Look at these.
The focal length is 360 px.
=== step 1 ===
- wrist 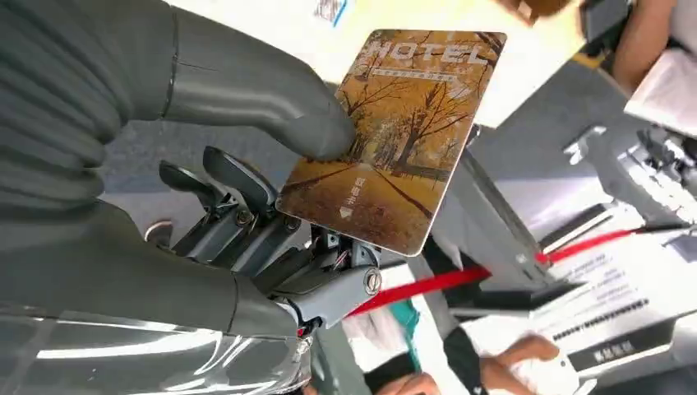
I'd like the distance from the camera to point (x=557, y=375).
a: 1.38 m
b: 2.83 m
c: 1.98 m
c
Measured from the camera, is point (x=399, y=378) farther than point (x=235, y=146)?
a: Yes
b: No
a
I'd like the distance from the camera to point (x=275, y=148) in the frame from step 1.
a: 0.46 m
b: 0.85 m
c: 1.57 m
c
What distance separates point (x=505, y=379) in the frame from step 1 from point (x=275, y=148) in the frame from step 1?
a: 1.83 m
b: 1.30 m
a
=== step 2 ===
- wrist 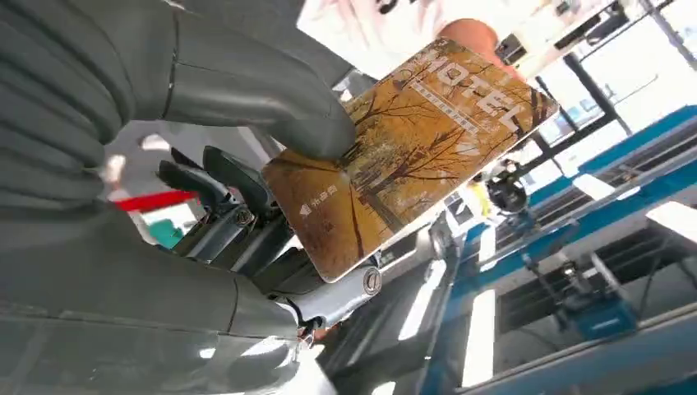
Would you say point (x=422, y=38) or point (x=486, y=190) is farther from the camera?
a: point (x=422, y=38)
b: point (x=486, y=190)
b
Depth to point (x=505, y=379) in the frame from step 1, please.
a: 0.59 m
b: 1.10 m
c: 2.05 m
c
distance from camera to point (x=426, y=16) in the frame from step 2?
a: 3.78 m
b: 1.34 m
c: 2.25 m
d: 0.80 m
d
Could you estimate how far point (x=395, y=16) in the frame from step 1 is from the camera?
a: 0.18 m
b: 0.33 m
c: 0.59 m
b
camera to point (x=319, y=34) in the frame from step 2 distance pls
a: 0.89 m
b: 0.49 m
a
